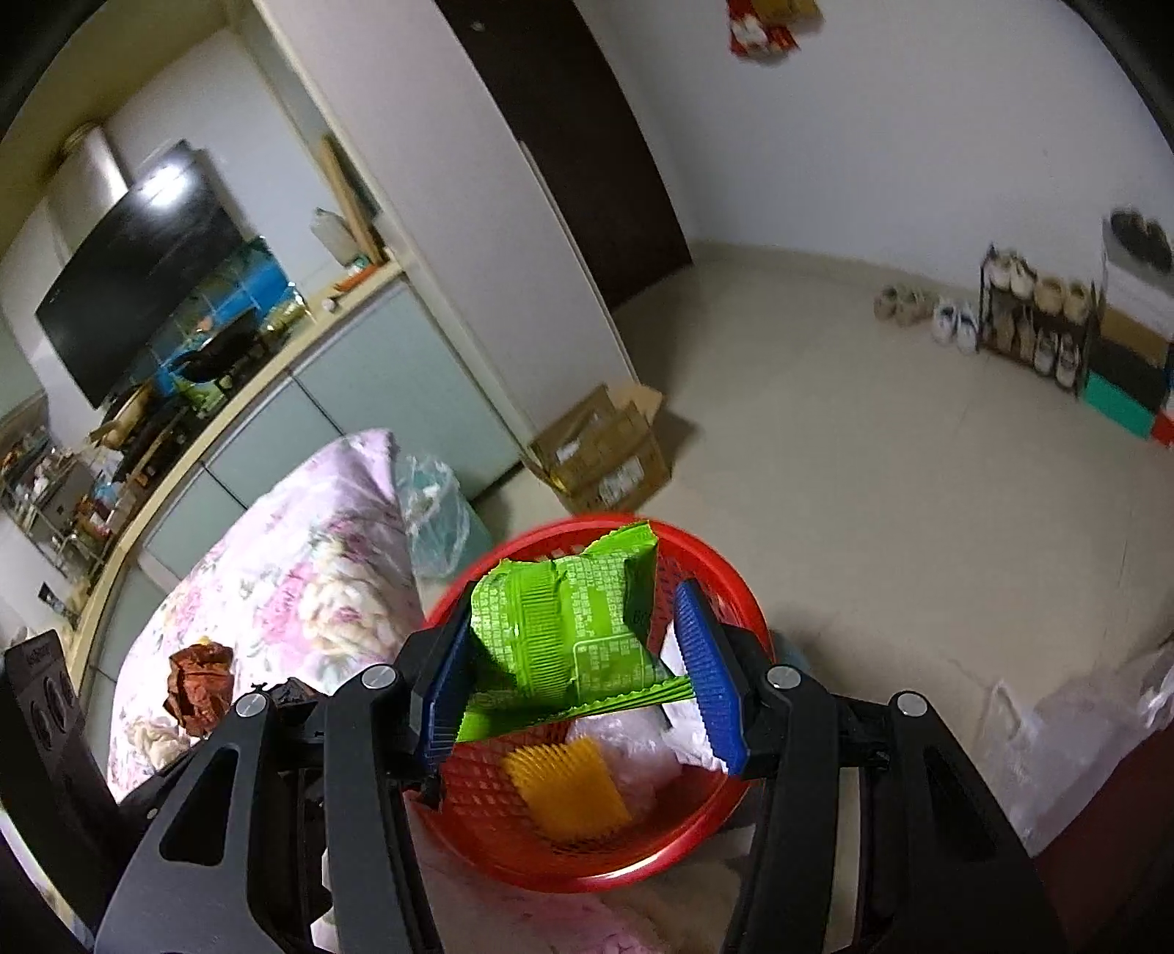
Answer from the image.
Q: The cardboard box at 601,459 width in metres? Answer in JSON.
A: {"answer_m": 0.310}
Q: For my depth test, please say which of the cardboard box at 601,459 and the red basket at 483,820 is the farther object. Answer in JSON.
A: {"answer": "cardboard box"}
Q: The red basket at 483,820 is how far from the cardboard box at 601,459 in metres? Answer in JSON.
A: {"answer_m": 0.877}
